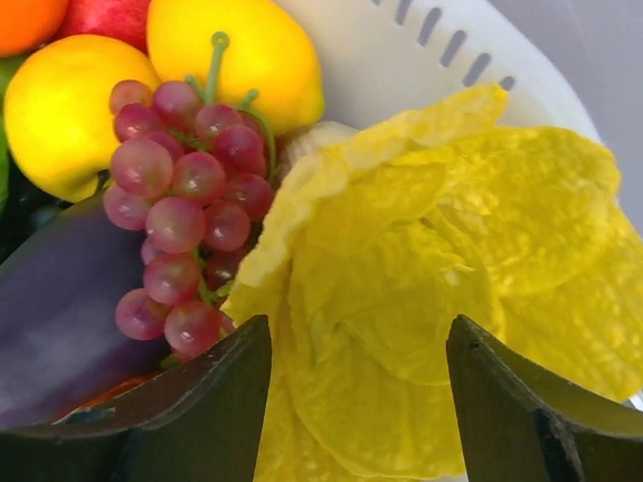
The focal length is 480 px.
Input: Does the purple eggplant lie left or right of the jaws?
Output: left
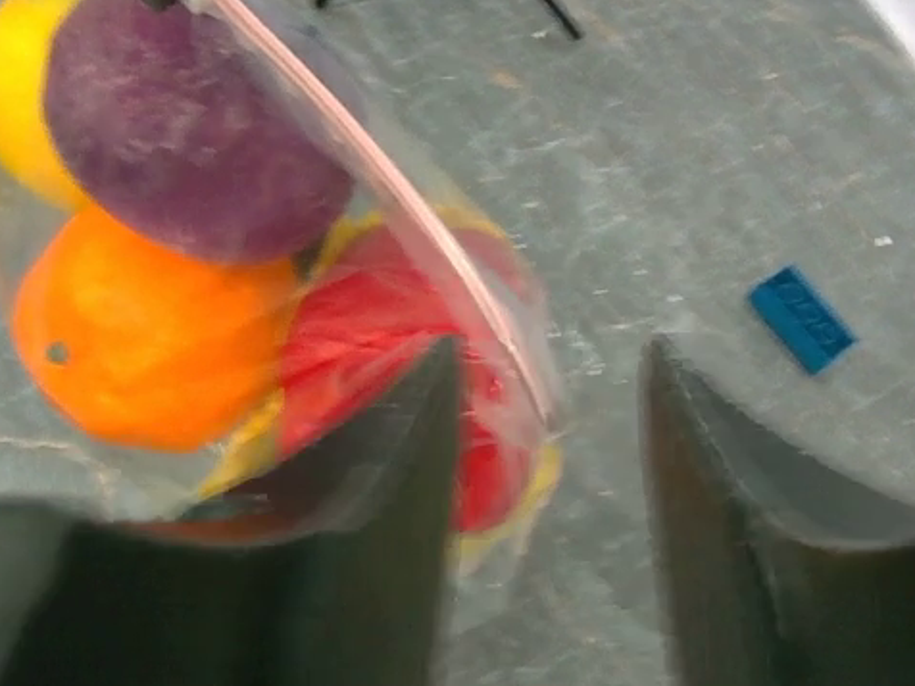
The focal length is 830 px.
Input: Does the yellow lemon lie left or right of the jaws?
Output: left
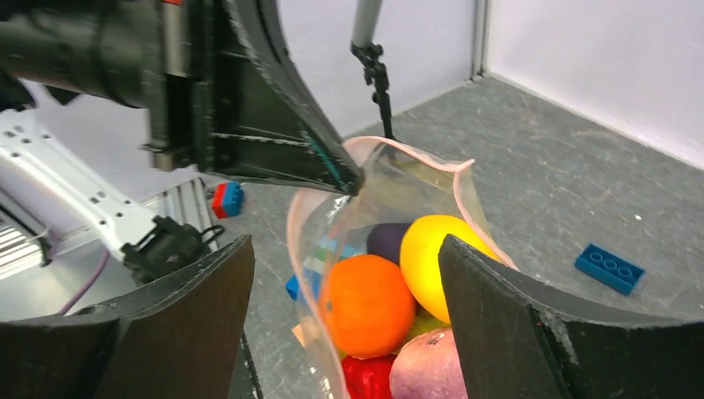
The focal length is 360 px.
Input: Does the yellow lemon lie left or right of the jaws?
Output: right
